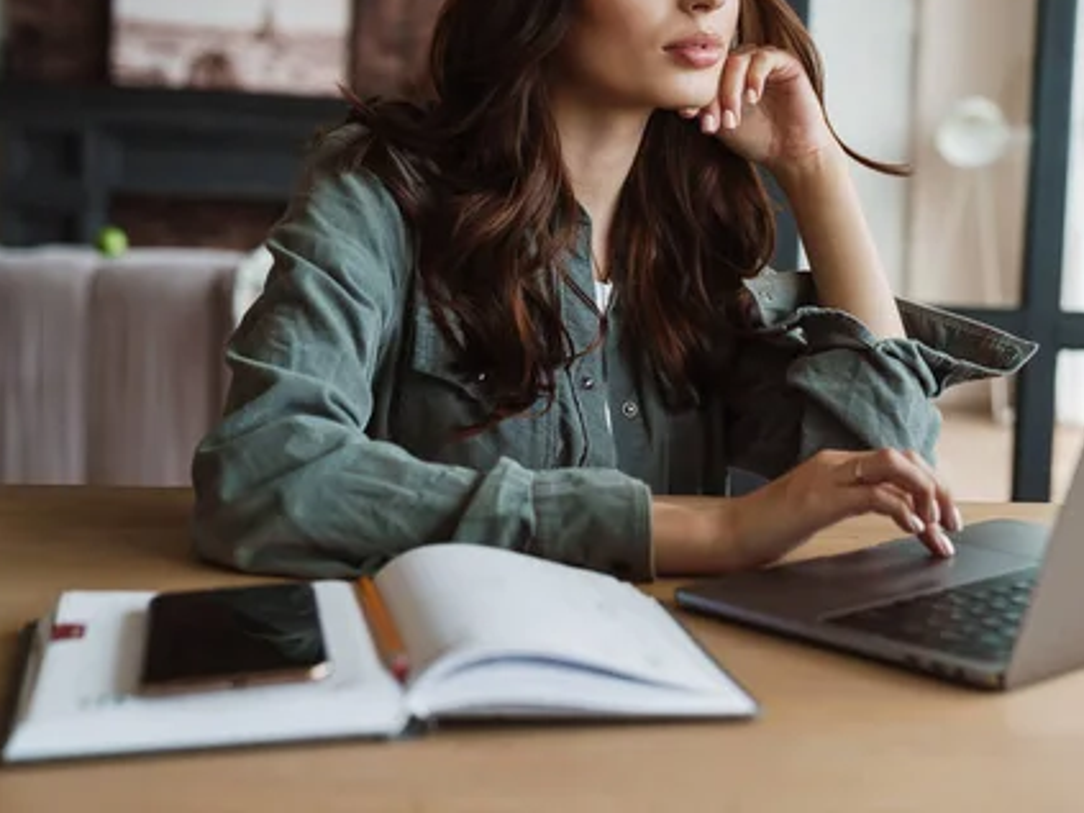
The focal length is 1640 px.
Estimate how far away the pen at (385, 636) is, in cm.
80.1
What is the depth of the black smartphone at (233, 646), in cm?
74.7
